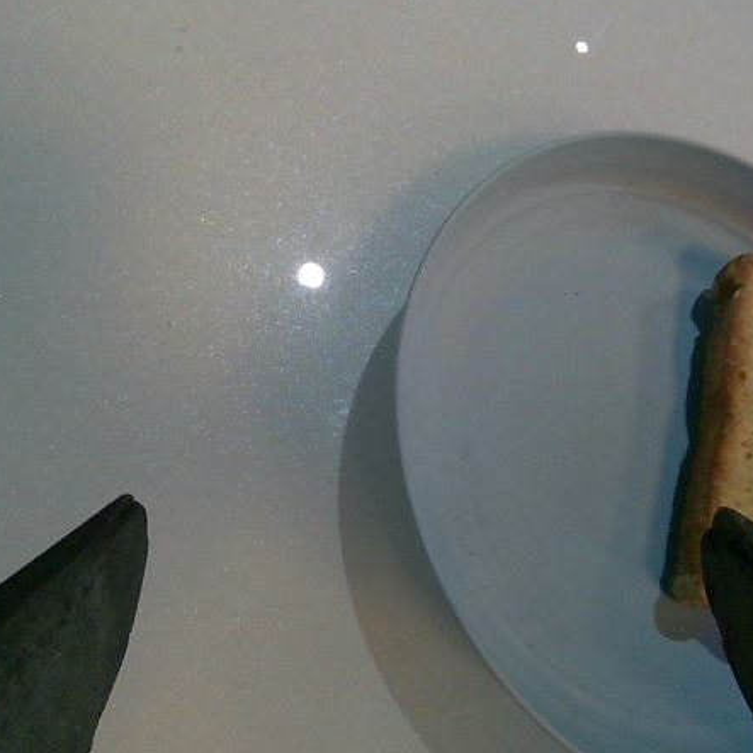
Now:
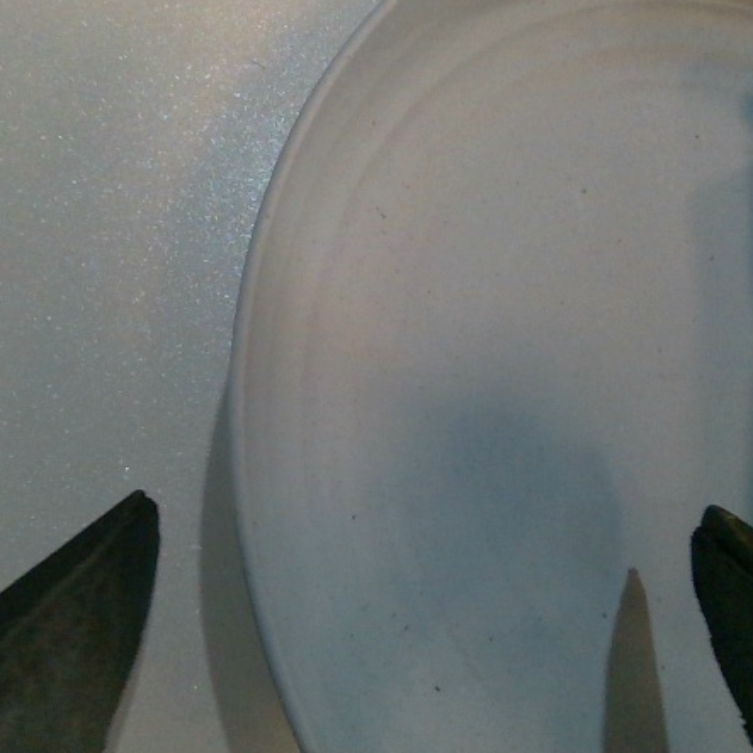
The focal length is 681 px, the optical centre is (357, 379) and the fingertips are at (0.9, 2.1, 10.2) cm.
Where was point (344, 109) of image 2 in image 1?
[454, 232]
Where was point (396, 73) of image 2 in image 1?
[477, 219]
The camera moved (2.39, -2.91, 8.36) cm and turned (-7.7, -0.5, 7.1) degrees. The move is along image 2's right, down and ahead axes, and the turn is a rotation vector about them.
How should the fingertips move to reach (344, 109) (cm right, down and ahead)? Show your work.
Same point in image 1: (454, 232)
Lens distortion: small
With the camera's turn undone = (454, 232) rotated by (7.7, 0.5, -7.1) degrees = (439, 121)
Parallax in x = 439 - 344 = 95 px
Pixels from centre = 439 - 357 = 82 px
Depth = (focal length * move right - pixels from centre * move ahead) / parallax = (681 * 2.39 - 82 * 8.36) / 95 = (1627.59 - 685.52) / 95 = 942.07 / 95 = 9.9 cm
Right of the camera = (x - centre x) * depth / focal length = (344 - 357) * 9.9 / 681 = -0.2 cm
Down from the camera = (y - centre y) * depth / focal length = (109 - 379) * 9.9 / 681 = -3.9 cm
Offset = (right, down, depth) - fingertips = (-0.2, -3.9, 9.9) - (0.9, 2.1, 10.2) = (-1.1, -6.0, -0.3) cm
Between the fingers? no
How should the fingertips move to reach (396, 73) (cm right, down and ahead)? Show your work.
Same point in image 1: (477, 219)
Lens distortion: small
With the camera's turn undone = (477, 219) rotated by (7.7, 0.5, -7.1) degrees = (461, 104)
Parallax in x = 461 - 396 = 65 px
Pixels from centre = 461 - 357 = 104 px
Depth = (focal length * move right - pixels from centre * move ahead) / parallax = (681 * 2.39 - 104 * 8.36) / 65 = (1627.59 - 869.44) / 65 = 758.15 / 65 = 11.7 cm
Right of the camera = (x - centre x) * depth / focal length = (396 - 357) * 11.7 / 681 = 0.7 cm
Down from the camera = (y - centre y) * depth / focal length = (73 - 379) * 11.7 / 681 = -5.3 cm
Offset = (right, down, depth) - fingertips = (0.7, -5.3, 11.7) - (0.9, 2.1, 10.2) = (-0.2, -7.4, 1.5) cm
Between the fingers? no
